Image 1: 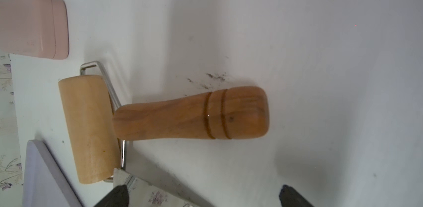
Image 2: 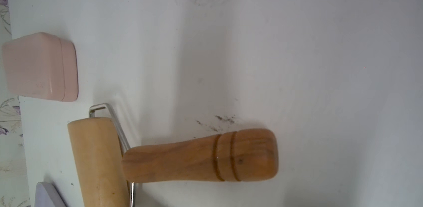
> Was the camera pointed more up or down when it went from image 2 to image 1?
Down
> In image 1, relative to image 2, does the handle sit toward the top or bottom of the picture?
Top
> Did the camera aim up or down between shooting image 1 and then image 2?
Up
